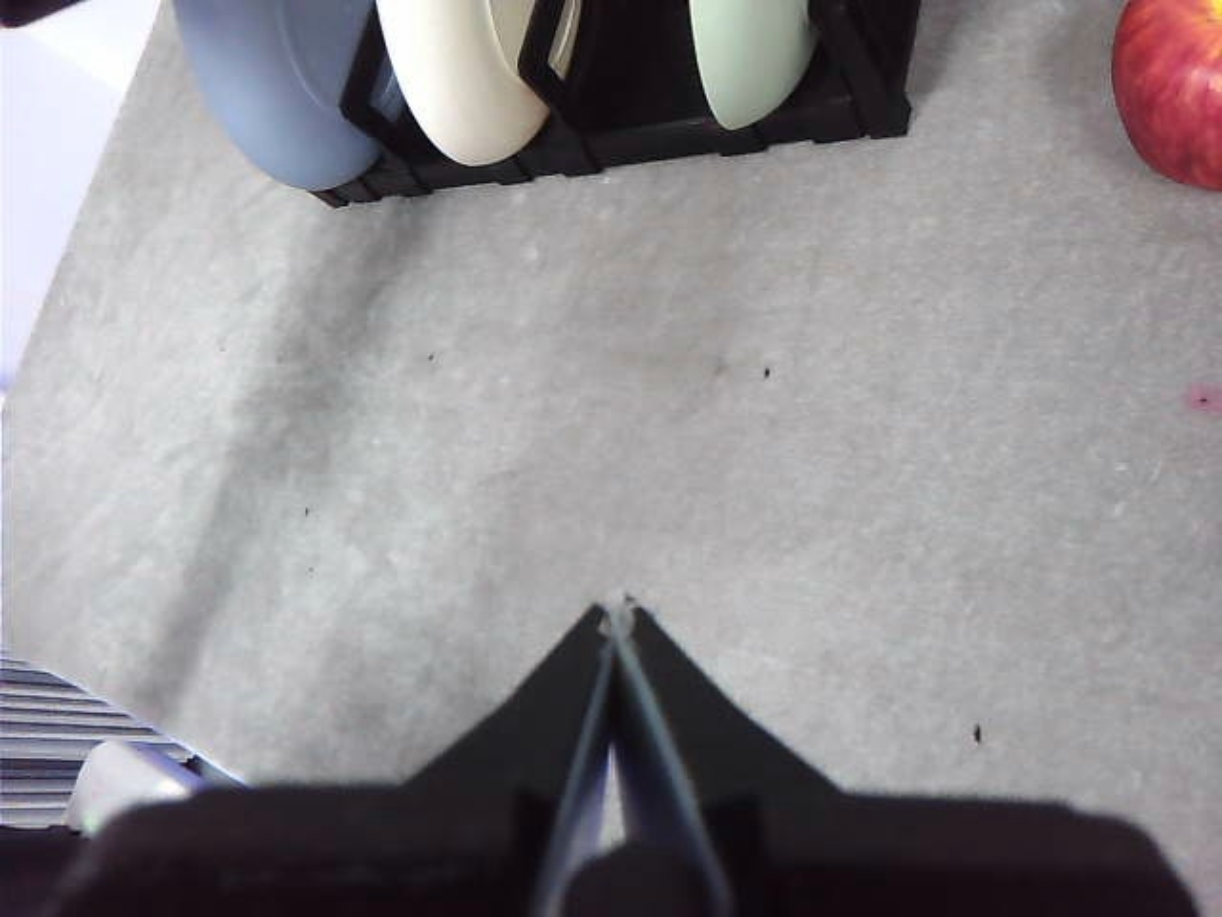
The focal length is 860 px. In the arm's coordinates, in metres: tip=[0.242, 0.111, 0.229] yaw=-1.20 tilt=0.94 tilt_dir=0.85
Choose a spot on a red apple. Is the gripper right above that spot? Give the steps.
Red apple: at (1169, 39)
Where the gripper would land: (965, 773)
Error right in the image ≈ 0.106 m
Error up in the image ≈ 0.202 m
Image right, in the arm's axes = (cos(yaw), sin(yaw)) = (cos(-1.20), sin(-1.20)) = (0.362, -0.932)
Image up, in the arm's axes = (-sin(yaw), cos(yaw)) = (0.932, 0.362)
Move = error right * image right + error up * image up = 0.106 * (0.362, -0.932) + 0.202 * (0.932, 0.362) = (0.227, -0.026) m
Goal = tip + move = (0.242, 0.111) + (0.227, -0.026) = (0.469, 0.085) m
Length of the move = sqrt(0.227^2 + (-0.026)^2) = 0.228 m
Lined up (within 0.02 m)? 0.228 >= 0.02, so no
